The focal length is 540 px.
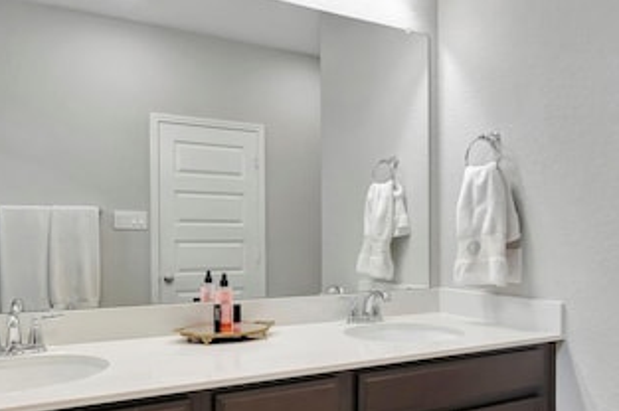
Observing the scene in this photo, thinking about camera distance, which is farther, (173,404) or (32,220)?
(32,220)

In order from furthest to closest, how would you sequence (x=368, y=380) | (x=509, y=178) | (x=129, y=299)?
(x=509, y=178) > (x=129, y=299) > (x=368, y=380)

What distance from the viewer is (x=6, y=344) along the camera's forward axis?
1.47 m

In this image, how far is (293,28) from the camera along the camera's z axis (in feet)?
6.89

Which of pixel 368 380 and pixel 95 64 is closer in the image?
pixel 368 380

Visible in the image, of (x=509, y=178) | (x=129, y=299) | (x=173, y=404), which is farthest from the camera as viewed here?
(x=509, y=178)

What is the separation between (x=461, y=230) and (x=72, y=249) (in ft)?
4.41

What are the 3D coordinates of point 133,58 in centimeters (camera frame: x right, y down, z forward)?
(-58, -47, 179)

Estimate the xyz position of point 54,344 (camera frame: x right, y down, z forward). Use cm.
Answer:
(-77, 42, 158)

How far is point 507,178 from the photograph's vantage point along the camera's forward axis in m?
2.04

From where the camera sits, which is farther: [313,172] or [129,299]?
[313,172]

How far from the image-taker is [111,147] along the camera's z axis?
174 cm

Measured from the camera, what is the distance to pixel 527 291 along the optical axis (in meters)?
1.95

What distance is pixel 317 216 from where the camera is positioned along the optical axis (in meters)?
2.11

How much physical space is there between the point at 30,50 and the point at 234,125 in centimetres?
67

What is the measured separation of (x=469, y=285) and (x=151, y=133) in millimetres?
1285

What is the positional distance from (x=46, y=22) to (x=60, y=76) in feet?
0.54

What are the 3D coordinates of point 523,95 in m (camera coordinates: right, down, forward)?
(0.76, -0.38, 2.00)

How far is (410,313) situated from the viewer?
7.40ft

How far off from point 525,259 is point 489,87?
2.22 ft

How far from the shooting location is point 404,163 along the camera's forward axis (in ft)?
7.64

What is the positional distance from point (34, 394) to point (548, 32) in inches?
74.3

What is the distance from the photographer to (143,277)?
5.75 feet
